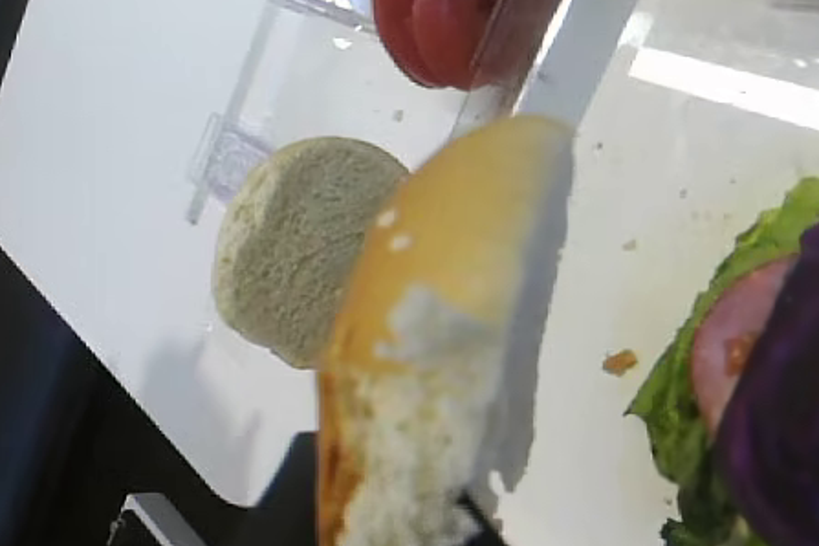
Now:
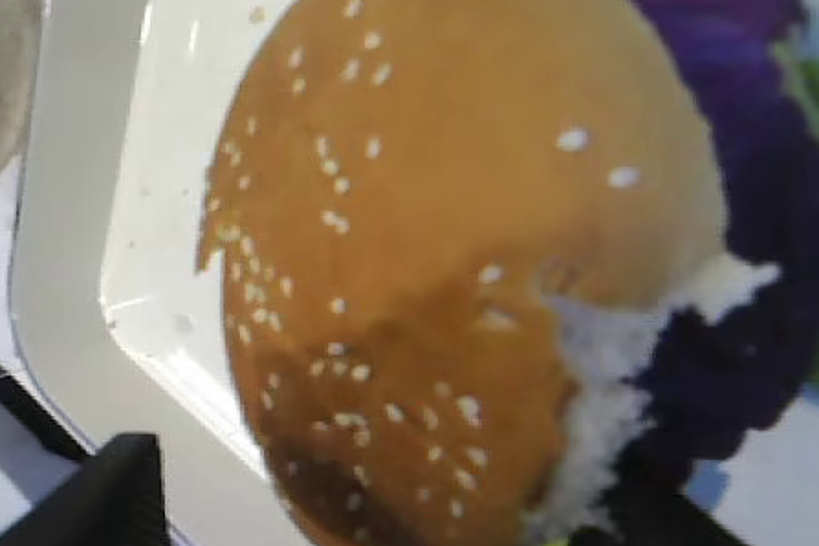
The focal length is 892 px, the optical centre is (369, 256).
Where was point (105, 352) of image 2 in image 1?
hidden
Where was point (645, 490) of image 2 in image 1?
on the gripper
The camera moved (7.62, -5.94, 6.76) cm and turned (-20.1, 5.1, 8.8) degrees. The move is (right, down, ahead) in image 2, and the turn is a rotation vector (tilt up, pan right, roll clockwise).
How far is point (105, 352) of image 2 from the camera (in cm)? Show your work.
Same point in image 1: hidden, so can't triangulate
Depth ≈ 27.1 cm
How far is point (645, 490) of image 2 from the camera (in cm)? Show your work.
Same point in image 1: it moves with the camera, so can't triangulate
Depth ≈ 10.0 cm
